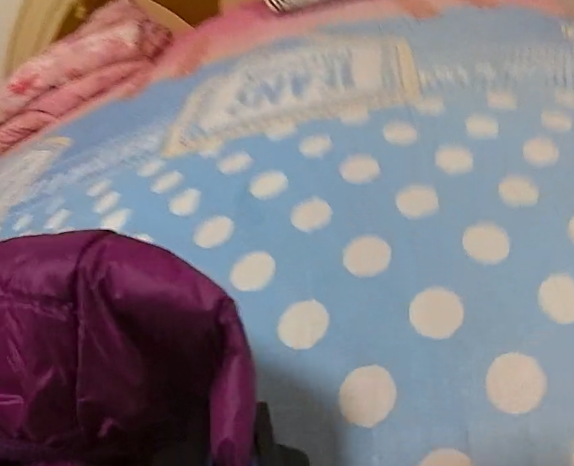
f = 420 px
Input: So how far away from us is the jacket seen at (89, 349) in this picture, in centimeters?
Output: 11.7 cm or so.
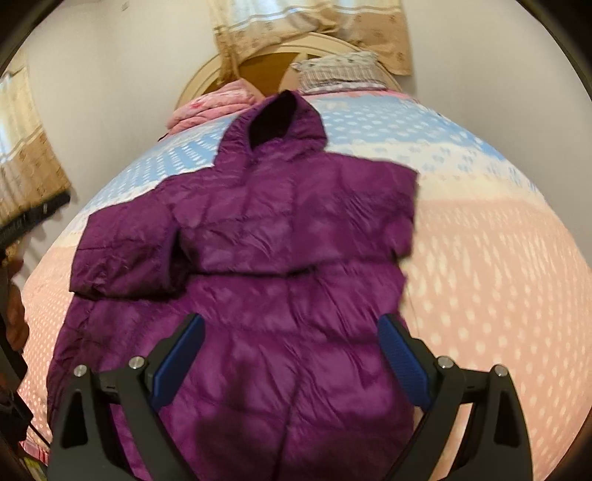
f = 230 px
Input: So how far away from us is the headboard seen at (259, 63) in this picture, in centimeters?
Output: 121.0 cm or so.
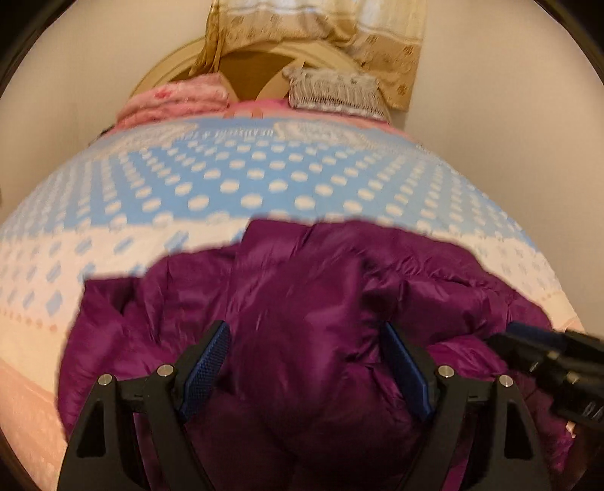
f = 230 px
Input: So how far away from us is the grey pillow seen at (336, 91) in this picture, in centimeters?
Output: 102.0 cm or so.
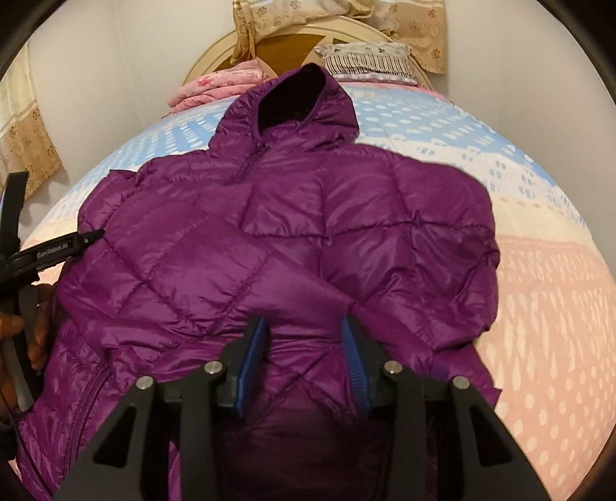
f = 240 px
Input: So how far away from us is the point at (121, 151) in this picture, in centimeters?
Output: 66.9 cm or so.
